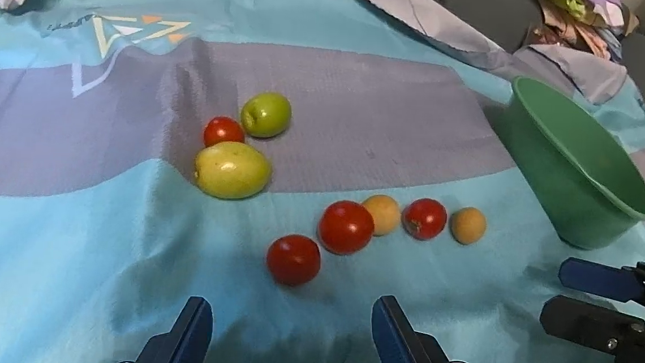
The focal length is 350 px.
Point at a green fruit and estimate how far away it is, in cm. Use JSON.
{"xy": [229, 170], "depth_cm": 19.5}
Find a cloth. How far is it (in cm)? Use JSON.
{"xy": [38, 219], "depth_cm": 16.8}
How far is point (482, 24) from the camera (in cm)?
53.9
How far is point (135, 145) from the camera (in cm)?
19.9
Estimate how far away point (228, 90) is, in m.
0.27
